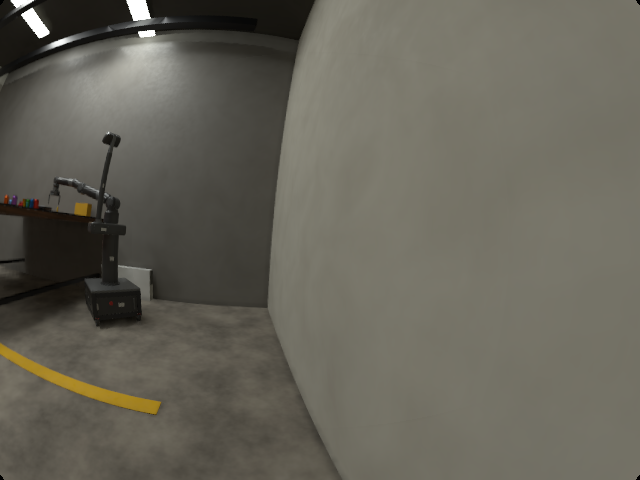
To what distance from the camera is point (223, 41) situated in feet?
7.902

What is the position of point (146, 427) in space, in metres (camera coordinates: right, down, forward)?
(-0.695, 0.751, 0.563)

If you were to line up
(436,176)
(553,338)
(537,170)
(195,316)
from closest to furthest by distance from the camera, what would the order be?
(553,338)
(537,170)
(436,176)
(195,316)

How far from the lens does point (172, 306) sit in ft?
7.085

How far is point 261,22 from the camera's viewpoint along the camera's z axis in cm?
232.7

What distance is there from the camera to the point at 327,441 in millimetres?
678

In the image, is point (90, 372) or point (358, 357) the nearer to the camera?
point (358, 357)

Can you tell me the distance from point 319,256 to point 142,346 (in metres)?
1.394

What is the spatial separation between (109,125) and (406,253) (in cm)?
362.0

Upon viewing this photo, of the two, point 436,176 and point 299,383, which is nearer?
point 436,176

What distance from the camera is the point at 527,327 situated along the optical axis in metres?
0.189

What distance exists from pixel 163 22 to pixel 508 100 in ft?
12.356

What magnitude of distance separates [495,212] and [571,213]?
11.0 centimetres

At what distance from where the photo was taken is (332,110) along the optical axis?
3.084 ft

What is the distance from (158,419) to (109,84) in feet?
12.959

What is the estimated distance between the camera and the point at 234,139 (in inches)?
99.96

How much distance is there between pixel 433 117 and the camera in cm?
36.7

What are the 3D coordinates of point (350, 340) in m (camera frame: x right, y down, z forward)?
(0.085, 0.281, 0.624)

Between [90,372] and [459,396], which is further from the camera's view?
[90,372]

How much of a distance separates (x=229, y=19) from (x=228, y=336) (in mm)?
3595

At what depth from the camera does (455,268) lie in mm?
317

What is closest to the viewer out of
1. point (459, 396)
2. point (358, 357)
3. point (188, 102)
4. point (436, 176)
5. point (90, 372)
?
point (459, 396)

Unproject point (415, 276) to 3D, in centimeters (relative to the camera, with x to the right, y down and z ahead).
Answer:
(17.3, 6.6, 40.5)
